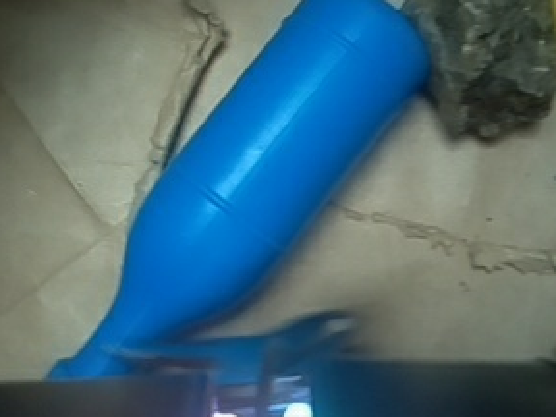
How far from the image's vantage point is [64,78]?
0.156m

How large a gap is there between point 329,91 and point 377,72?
0.011 m

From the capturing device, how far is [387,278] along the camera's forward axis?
15.8cm

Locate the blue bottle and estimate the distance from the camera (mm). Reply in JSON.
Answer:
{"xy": [269, 155], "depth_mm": 131}

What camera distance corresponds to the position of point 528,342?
0.156 meters

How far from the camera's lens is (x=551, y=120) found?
0.517 ft

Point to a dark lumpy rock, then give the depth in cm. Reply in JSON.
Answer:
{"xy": [495, 55], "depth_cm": 13.4}

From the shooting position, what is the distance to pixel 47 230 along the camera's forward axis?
0.155m

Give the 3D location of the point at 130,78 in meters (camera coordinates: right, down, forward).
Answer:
(-0.037, -0.032, 0.156)

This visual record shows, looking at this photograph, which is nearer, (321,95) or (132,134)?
(321,95)

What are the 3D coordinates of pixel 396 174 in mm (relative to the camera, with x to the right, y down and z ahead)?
(29, -8, 159)

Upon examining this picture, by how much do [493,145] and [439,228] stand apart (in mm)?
24

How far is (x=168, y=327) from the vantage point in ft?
0.446

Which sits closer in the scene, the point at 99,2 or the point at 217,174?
the point at 217,174

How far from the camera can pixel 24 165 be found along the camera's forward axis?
15.5 cm

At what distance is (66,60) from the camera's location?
0.156 meters

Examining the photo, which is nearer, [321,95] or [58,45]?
[321,95]

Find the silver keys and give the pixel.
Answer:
(282, 346)

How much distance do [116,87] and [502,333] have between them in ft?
0.367

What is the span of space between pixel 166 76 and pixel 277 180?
0.045m
